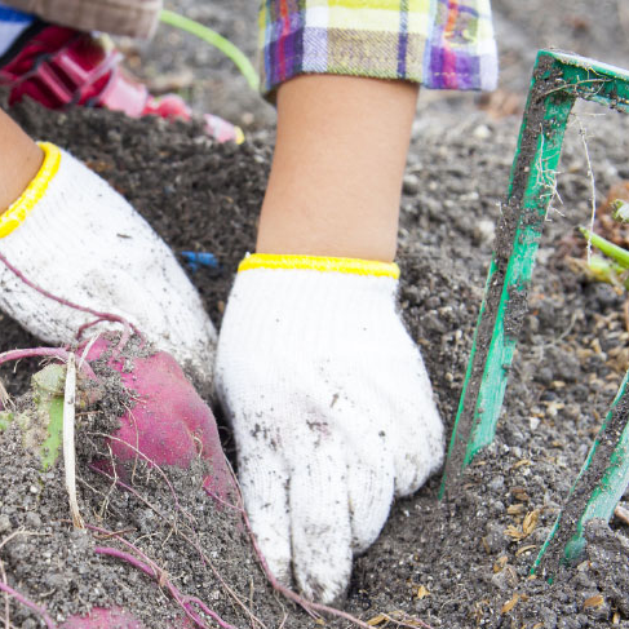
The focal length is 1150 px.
A ruler laid along the yellow ribbed glove cuff @ 320,265 would read about 5.9 centimeters.
To grasp the white cotton glove @ 323,408, the gripper must open about 7.7 centimeters.
Weighing the yellow ribbed glove cuff @ 320,265 against the red footwear for camera distance, the nearer is the yellow ribbed glove cuff.
The real-world distance between the purple-skinned sweet potato @ 164,417 and the yellow ribbed glove cuff @ 320,265 is approximately 8.8 centimeters.
